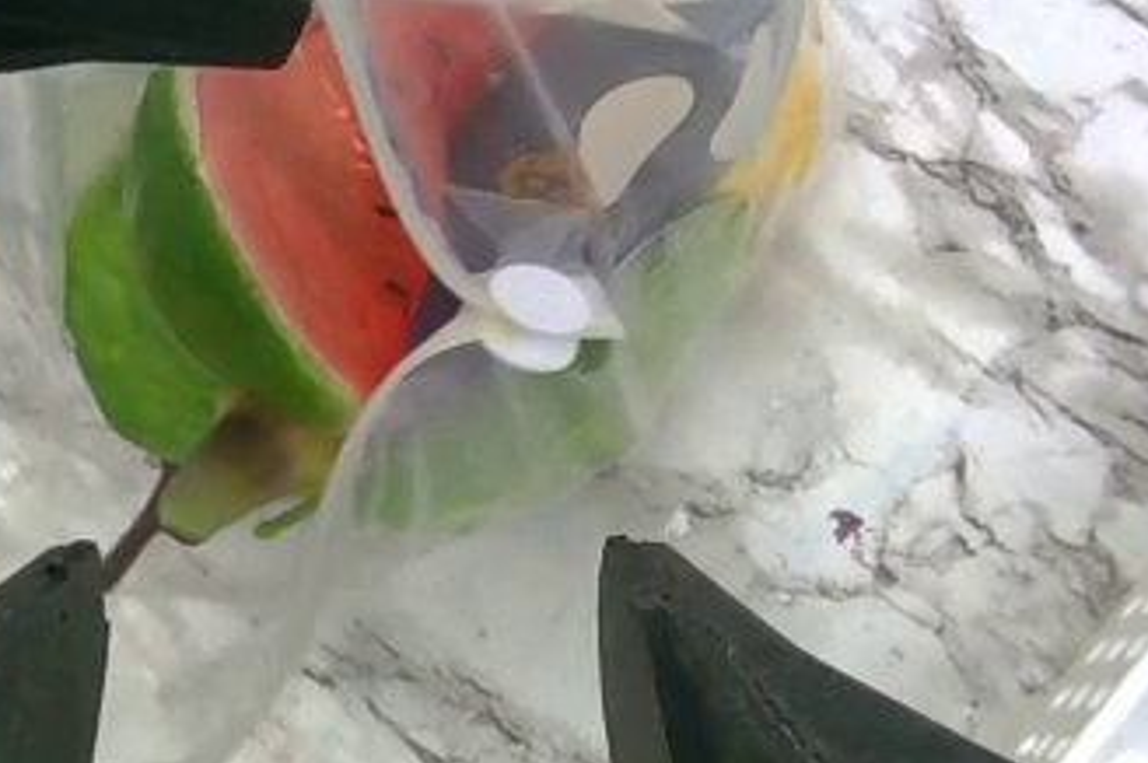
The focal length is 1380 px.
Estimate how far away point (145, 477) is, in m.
0.42
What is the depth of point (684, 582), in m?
0.12
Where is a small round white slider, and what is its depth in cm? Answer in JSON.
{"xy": [544, 306], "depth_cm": 20.3}
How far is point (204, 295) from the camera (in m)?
0.22
